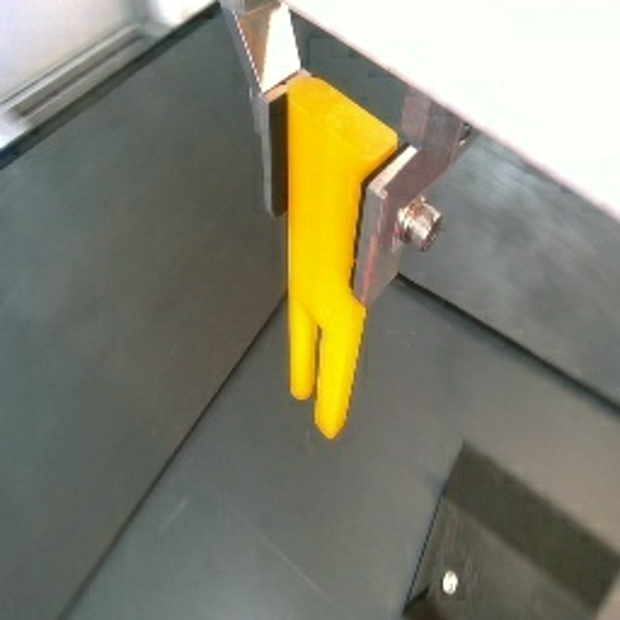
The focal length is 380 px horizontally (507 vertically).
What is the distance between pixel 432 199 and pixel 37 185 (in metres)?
0.361

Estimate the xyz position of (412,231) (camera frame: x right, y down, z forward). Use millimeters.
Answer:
(33, -18, 114)

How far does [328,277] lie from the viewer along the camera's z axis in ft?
0.533

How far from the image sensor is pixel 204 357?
355mm

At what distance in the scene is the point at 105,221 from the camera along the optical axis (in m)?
0.306

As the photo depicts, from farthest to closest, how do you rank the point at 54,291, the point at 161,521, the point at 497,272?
1. the point at 497,272
2. the point at 161,521
3. the point at 54,291

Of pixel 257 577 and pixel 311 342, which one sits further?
pixel 257 577

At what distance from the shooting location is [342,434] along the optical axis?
35.0cm

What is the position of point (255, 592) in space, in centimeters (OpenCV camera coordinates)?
(-3.7, 16.3, 29.2)

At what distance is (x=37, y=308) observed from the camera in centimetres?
27.6

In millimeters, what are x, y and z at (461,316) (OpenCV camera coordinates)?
(171, 3, 408)

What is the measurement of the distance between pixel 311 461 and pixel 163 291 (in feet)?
0.567

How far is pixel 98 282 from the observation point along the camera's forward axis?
302mm

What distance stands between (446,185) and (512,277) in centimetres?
9.7

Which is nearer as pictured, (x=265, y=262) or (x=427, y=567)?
(x=427, y=567)

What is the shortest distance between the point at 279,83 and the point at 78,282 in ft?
0.774

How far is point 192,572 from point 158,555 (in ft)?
0.100

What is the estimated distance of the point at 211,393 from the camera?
1.177 ft

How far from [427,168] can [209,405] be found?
30.1 cm

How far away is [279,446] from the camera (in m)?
0.345

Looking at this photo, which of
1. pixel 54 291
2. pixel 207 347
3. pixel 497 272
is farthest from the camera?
pixel 497 272

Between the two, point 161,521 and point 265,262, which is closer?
point 161,521

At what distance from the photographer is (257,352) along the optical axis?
1.280 ft
